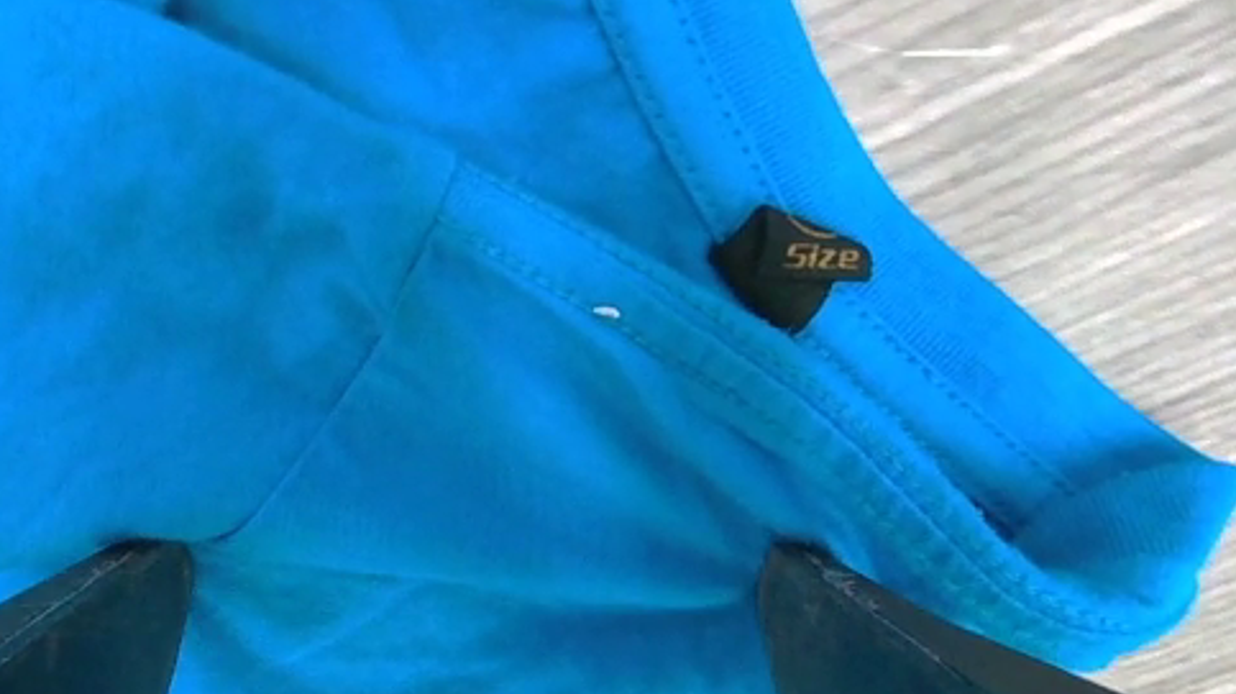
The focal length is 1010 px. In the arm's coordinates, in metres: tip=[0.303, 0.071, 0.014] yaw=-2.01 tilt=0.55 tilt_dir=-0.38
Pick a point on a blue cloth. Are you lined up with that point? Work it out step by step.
Blue cloth: pixel (254, 201)
Spot straight below the gripper: (468, 570)
Gap right in the picture ≈ -0.026 m
Gap up in the picture ≈ 0.054 m
Picture right, in the arm's axes = (cos(yaw), sin(yaw)) = (cos(-2.01), sin(-2.01)) = (-0.425, -0.905)
Picture up, in the arm's axes = (-sin(yaw), cos(yaw)) = (0.905, -0.425)
Move = gap right × picture right + gap up × picture up = -0.026 × (-0.425, -0.905) + 0.054 × (0.905, -0.425) = (0.060, 0.001) m
Goal = tip + move = (0.303, 0.071) + (0.060, 0.001) = (0.363, 0.072) m
Length of the move = √(0.060² + 0.001²) = 0.060 m
Lined up (within 0.02 m)? 0.060 ≥ 0.02, so no
